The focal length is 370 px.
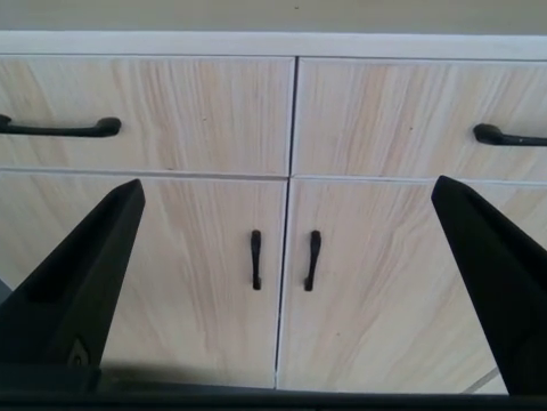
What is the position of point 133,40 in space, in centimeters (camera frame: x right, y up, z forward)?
(-10.8, 12.7, 28.4)

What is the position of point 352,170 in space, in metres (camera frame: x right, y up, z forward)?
(0.085, 0.037, 0.402)

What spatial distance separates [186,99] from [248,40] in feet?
0.257

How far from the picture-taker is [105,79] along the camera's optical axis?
0.309 metres

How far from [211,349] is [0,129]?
26.02 inches

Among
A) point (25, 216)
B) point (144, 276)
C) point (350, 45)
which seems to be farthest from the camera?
point (144, 276)

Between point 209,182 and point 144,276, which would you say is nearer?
point 209,182

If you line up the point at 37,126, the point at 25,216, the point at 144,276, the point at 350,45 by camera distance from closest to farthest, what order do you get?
the point at 350,45 < the point at 37,126 < the point at 25,216 < the point at 144,276

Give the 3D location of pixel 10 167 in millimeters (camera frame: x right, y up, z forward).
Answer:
(-286, 42, 397)

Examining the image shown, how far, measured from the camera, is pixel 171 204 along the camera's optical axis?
0.448 m

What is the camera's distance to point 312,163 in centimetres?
39.2

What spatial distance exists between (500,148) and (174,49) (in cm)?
32.8

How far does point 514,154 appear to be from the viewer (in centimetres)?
38.9

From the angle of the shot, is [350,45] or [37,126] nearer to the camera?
[350,45]

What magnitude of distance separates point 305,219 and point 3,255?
468mm

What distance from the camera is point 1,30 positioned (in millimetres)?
283

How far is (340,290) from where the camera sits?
0.615m

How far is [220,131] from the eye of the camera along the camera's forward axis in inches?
13.99

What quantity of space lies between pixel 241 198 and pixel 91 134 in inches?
6.75

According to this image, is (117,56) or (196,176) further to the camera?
(196,176)

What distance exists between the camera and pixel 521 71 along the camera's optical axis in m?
0.312

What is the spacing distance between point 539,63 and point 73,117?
40.4 centimetres

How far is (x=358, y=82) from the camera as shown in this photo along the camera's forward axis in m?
0.317
